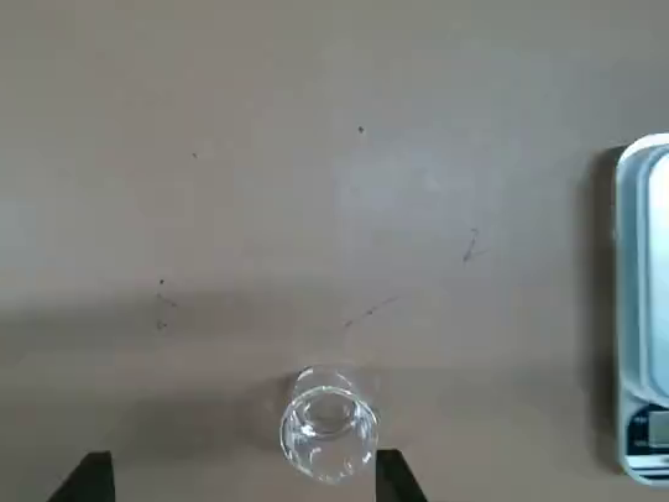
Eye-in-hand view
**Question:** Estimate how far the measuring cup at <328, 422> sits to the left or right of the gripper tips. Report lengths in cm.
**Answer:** Best guess: 4.2 cm to the right.

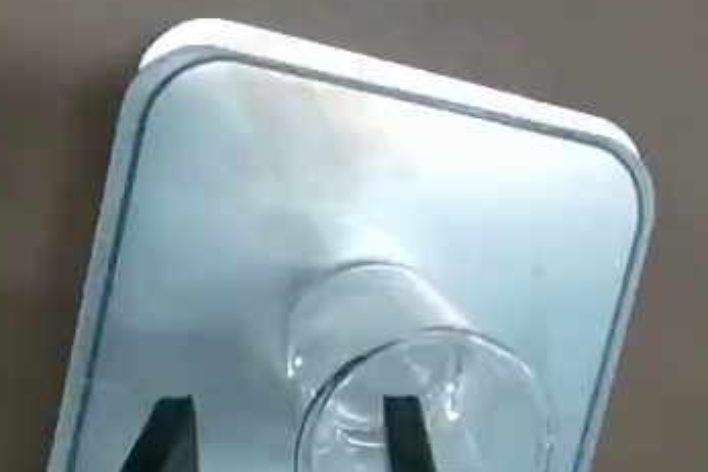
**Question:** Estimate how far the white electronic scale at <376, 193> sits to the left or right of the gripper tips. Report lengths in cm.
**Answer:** Best guess: 1.8 cm to the right.

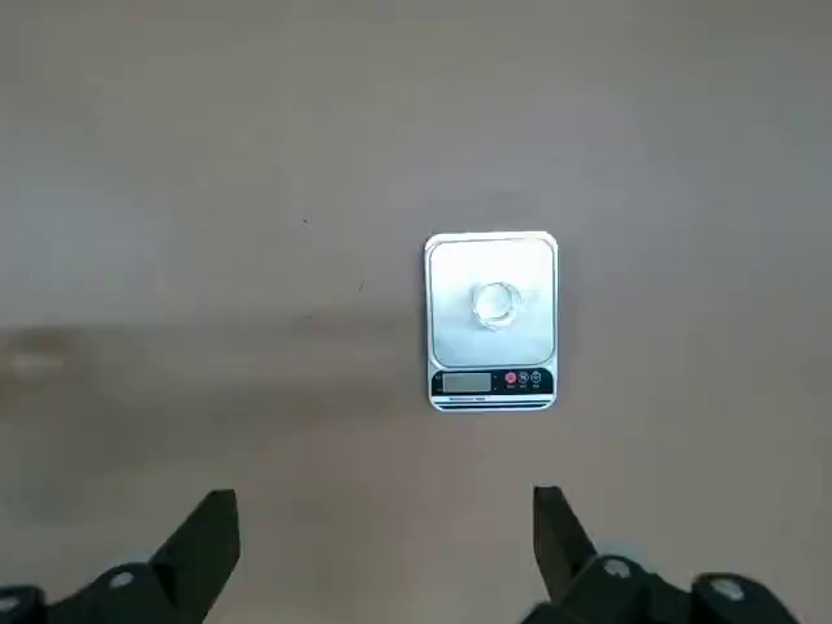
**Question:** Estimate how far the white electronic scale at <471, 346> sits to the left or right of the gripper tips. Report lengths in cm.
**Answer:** Best guess: 6.7 cm to the right.

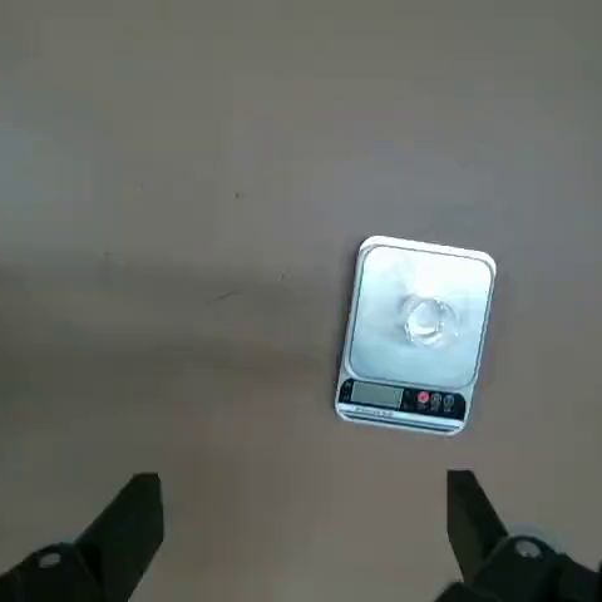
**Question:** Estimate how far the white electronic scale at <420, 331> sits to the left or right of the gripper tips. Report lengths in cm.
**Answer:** Best guess: 9.5 cm to the right.

